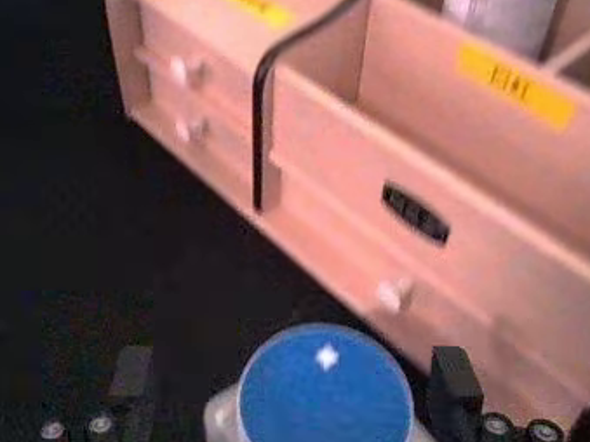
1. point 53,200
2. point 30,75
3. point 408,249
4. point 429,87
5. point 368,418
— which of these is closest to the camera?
point 368,418

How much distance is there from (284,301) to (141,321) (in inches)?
2.49

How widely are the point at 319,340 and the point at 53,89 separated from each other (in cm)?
25.9

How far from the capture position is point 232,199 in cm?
34.4

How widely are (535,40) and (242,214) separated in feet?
0.51

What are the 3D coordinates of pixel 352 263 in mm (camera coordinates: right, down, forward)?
(25, 19, 313)

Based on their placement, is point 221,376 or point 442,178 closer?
point 442,178

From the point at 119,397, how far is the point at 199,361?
0.14 metres

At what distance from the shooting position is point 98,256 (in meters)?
0.32

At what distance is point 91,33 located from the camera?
444 mm

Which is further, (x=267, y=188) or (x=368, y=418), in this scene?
(x=267, y=188)

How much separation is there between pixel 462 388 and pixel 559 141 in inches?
5.47

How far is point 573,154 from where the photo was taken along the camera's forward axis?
257 mm

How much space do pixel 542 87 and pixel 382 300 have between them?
0.10 meters

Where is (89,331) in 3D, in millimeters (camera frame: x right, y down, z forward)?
(-88, 47, 296)

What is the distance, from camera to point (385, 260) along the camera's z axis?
0.29m

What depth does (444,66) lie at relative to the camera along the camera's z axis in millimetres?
280

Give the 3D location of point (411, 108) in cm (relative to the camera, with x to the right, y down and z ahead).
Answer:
(5.2, -5.1, 30.7)

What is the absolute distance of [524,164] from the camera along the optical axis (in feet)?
0.91

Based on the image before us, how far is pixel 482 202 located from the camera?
0.23 meters

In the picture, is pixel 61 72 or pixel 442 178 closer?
pixel 442 178

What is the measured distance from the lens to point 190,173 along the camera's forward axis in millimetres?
361

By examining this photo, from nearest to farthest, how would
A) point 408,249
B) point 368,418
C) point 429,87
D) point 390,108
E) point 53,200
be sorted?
point 368,418, point 408,249, point 429,87, point 390,108, point 53,200
